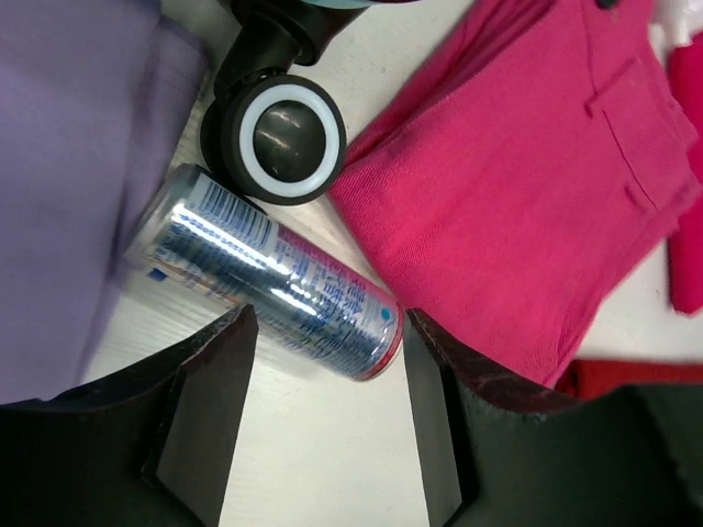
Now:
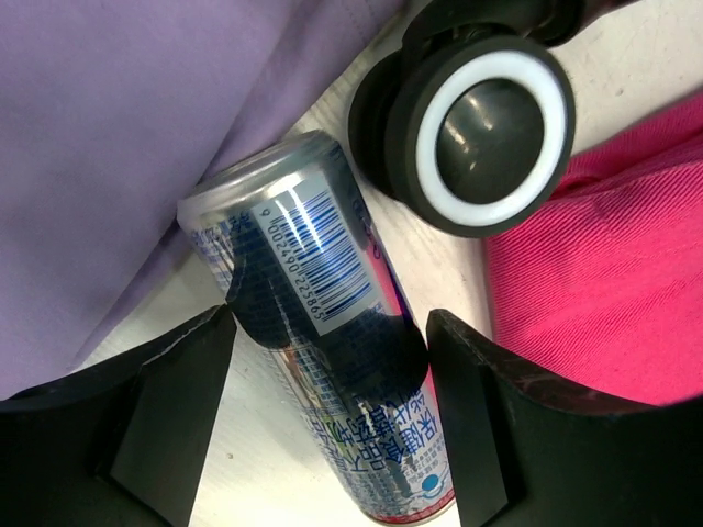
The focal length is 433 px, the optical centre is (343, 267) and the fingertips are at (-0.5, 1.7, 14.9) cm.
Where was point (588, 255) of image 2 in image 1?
[395, 186]
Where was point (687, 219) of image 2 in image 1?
[445, 142]
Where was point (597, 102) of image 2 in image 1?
[370, 81]
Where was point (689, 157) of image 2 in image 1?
[433, 102]
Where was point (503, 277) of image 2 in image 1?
[353, 221]
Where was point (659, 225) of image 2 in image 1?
[430, 151]
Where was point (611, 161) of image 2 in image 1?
[394, 118]
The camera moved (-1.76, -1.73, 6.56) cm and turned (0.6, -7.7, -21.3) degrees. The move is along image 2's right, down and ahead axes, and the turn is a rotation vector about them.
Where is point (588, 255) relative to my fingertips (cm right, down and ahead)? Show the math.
In image 1: (395, 186)
Lens distortion: small
Corrected for the turn = (395, 186) rotated by (-0.6, 7.7, 21.3) degrees = (480, 224)
Disparity in x = 480 - 588 = -108 px
Pixels from centre = 480 - 343 = 137 px
Depth = (focal length * move right - pixels from centre * move ahead) / disparity = (433 * (-1.76) - 137 * 6.56) / (-108) = (-762.08 - 898.72) / (-108) = -1660.8 / (-108) = 15.4 cm
Right of the camera = (x - centre x) * depth / focal length = (588 - 343) * 15.4 / 433 = 8.7 cm
Down from the camera = (y - centre y) * depth / focal length = (255 - 267) * 15.4 / 433 = -0.4 cm
From the fingertips = (right, down, depth) - fingertips = (8.7, -0.4, 15.4) - (-0.5, 1.7, 14.9) = (9.2, -2.1, 0.5) cm
If I closed now, would that point be between the fingertips? no
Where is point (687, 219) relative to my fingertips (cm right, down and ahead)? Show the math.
In image 1: (445, 142)
Lens distortion: small
Corrected for the turn = (445, 142) rotated by (-0.6, 7.7, 21.3) degrees = (547, 199)
Disparity in x = 547 - 687 = -140 px
Pixels from centre = 547 - 343 = 204 px
Depth = (focal length * move right - pixels from centre * move ahead) / disparity = (433 * (-1.76) - 204 * 6.56) / (-140) = (-762.08 - 1338.24) / (-140) = -2100.32 / (-140) = 15.0 cm
Right of the camera ≈ 12.1 cm
Down from the camera ≈ -1.7 cm
From the fingertips = (right, down, depth) - fingertips = (12.1, -1.7, 15.0) - (-0.5, 1.7, 14.9) = (12.6, -3.4, 0.1) cm
If I closed now, would that point be between the fingertips? no
